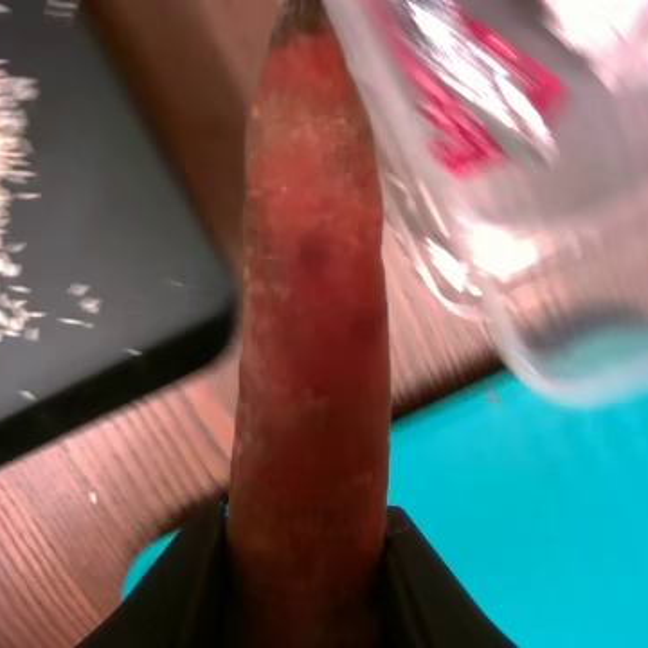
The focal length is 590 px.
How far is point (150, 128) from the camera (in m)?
0.233
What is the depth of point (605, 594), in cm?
30.2
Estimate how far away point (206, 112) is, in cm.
23.1
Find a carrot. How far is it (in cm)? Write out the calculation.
Position in the image: (310, 450)
Endpoints: (244, 321), (386, 328)
Apparent size = sqrt((386 - 244)^2 + (328 - 321)^2) = 142 px
Physical size ≈ 2.0 cm
Distance = focal length * physical size / apparent size = 590 * 2.0 / 142 = 8.3 cm
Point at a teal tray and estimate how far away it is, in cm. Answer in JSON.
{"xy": [594, 515], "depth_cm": 28.7}
